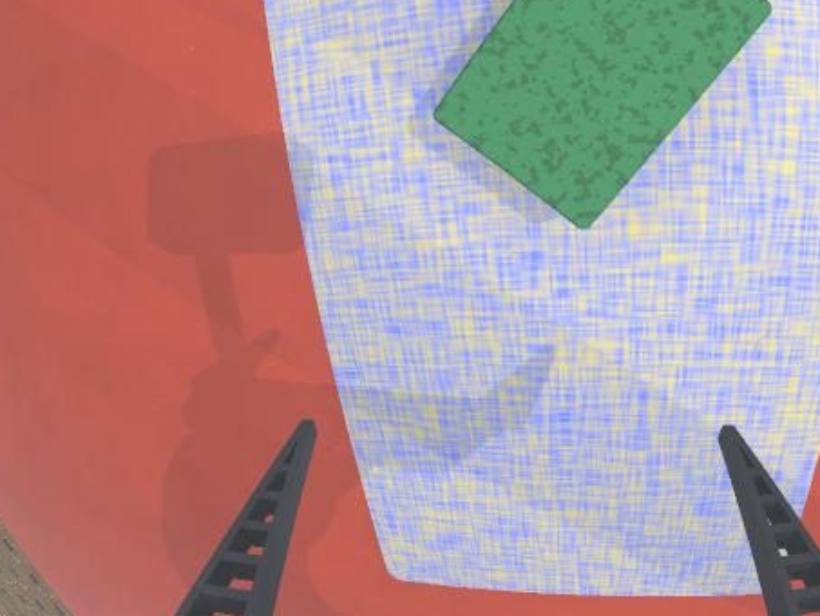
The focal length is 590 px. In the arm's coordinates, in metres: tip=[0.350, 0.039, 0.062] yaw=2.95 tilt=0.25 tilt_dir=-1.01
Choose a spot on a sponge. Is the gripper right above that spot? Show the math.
Sponge: at (601, 57)
Spot straight below the gripper: (552, 289)
Offset right in the picture ≈ 0.013 m
Offset up in the picture ≈ 0.087 m
Picture right, in the arm's axes = (cos(yaw), sin(yaw)) = (cos(2.95), sin(2.95)) = (-0.982, 0.190)
Picture up, in the arm's axes = (-sin(yaw), cos(yaw)) = (-0.190, -0.982)
Move = offset right * picture right + offset up * picture up = 0.013 * (-0.982, 0.190) + 0.087 * (-0.190, -0.982) = (-0.029, -0.083) m
New position = tip + move = (0.350, 0.039) + (-0.029, -0.083) = (0.321, -0.044) m
Distance to move = sqrt((-0.029)^2 + (-0.083)^2) = 0.088 m
Lined up (within 0.02 m)? 0.088 >= 0.02, so no
